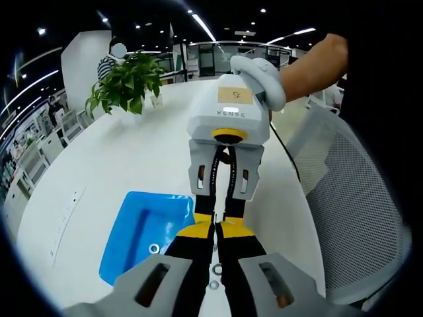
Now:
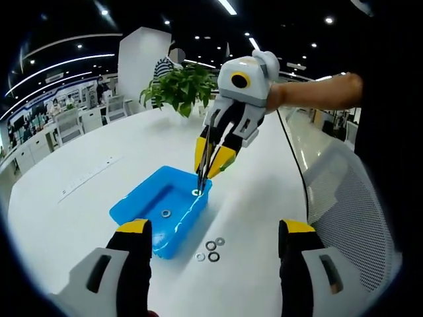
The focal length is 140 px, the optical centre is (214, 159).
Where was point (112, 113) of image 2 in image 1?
[69, 132]
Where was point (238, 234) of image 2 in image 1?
hidden
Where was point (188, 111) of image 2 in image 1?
[140, 106]
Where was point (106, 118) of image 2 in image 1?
[65, 139]
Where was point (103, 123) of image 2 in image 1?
[63, 146]
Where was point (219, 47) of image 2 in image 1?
[162, 31]
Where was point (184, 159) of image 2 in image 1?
[149, 166]
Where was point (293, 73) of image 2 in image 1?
[242, 40]
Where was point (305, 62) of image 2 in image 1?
[254, 28]
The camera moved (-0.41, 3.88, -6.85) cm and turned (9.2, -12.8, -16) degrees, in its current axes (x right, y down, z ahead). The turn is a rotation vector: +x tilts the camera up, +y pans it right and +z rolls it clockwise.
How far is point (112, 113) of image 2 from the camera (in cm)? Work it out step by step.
In image 1: (69, 132)
Lens distortion: too large to triangulate
Depth by eye ≈ 198.1 cm
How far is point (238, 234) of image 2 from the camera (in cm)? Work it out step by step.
In image 1: hidden, so can't triangulate
Depth by eye ≈ 21.8 cm
